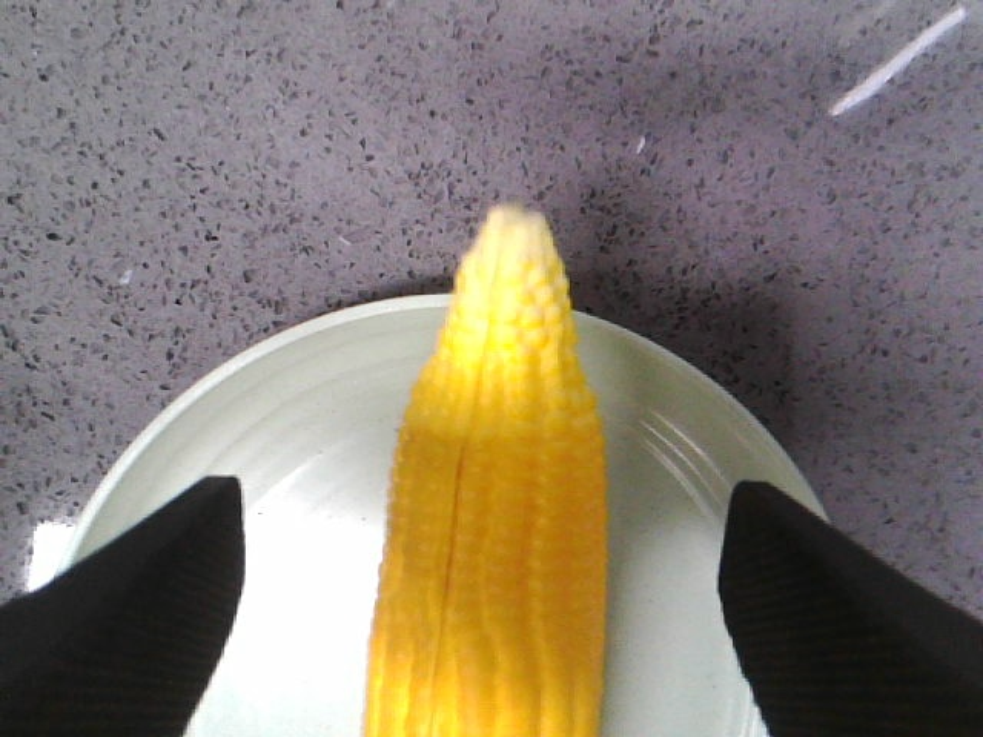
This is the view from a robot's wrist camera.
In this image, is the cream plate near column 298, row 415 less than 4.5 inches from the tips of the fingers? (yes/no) Yes
